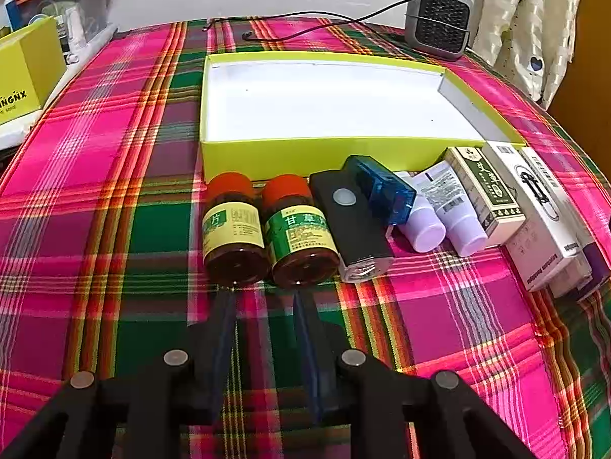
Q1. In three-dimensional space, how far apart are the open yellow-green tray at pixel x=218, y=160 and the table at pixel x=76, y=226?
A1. approx 10.6 cm

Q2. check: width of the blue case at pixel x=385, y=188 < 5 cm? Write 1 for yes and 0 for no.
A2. 1

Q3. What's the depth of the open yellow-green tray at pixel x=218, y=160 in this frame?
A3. I'd estimate 18.7 cm.

